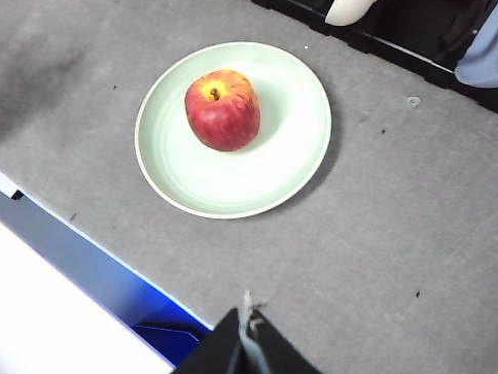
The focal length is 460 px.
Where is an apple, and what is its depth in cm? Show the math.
Location: (222, 108)
Opposite edges: (210, 72), (236, 149)
Span in pixels = √((236 − 210)² + (149 − 72)²) = 81 px
Real span ≈ 7.5 cm
Depth = focal length × real span ÷ span in pixels = 460 × 7.5 ÷ 81 = 42.6 cm
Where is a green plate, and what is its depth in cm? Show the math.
Location: (209, 182)
Opposite edges: (135, 130), (329, 130)
Span in pixels = 329 − 135 = 194 px
Real span ≈ 19.6 cm
Depth = focal length × real span ÷ span in pixels = 460 × 19.6 ÷ 194 = 46.5 cm
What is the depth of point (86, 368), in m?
0.429
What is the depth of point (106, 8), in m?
0.567
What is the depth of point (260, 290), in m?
0.433
